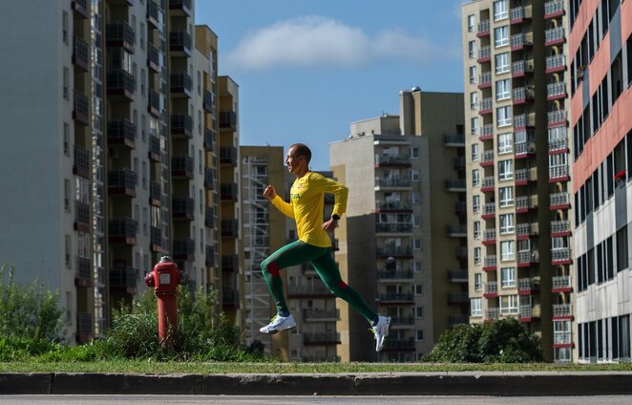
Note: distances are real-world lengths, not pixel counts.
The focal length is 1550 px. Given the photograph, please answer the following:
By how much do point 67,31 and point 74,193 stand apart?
27.2 ft

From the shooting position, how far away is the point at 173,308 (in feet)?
68.0

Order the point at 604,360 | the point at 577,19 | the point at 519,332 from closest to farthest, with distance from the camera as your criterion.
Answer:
the point at 519,332 < the point at 604,360 < the point at 577,19

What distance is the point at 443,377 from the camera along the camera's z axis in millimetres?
15602

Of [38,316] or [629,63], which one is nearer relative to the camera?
[629,63]

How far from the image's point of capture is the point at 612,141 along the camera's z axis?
177 ft

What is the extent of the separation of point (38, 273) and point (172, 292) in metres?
56.2

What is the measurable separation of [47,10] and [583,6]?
2737 centimetres

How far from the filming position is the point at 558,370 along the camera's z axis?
54.1 ft

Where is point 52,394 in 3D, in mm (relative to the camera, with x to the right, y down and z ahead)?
(-2821, 2045, 16516)

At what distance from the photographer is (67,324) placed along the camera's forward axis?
250 feet

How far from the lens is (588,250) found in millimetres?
65938

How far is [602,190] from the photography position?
59438mm

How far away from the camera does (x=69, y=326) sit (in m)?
76.7

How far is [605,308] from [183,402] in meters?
45.4

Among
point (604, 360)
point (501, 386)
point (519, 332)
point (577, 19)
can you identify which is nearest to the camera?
point (501, 386)

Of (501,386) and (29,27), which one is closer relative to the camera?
(501,386)

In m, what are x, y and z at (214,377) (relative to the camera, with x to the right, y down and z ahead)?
(-1.06, 1.82, 16.05)

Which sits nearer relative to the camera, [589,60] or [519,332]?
[519,332]

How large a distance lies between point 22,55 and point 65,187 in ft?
22.8

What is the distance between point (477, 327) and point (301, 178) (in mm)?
25475

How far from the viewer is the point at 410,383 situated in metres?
15.6

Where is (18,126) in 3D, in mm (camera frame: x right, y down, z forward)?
(-14670, -3744, 76250)
